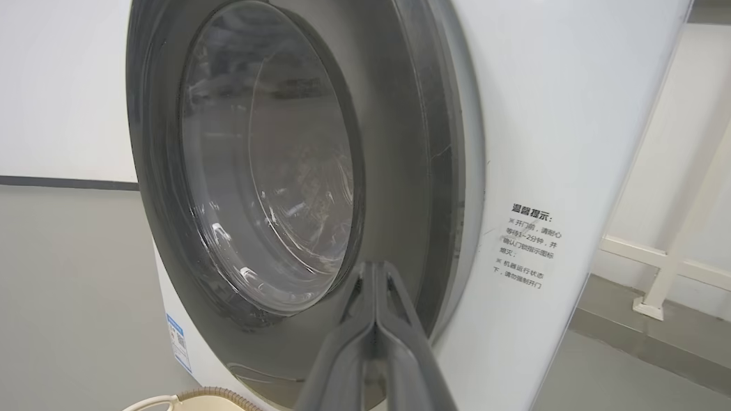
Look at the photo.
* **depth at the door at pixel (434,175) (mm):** 170
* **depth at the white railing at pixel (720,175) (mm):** 657
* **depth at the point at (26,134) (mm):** 1215
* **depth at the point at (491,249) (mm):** 202
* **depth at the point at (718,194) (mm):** 697
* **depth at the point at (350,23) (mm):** 170
